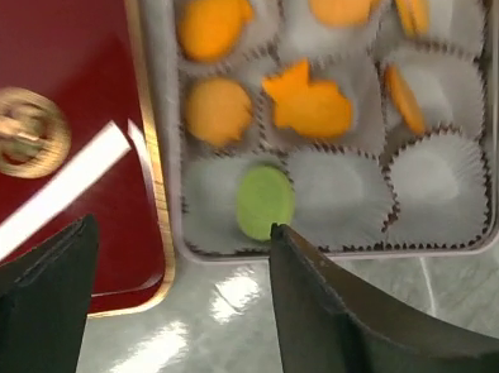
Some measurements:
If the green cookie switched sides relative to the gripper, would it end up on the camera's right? no
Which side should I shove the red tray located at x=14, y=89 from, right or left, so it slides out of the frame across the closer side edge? right
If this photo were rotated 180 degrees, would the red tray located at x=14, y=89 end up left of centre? no
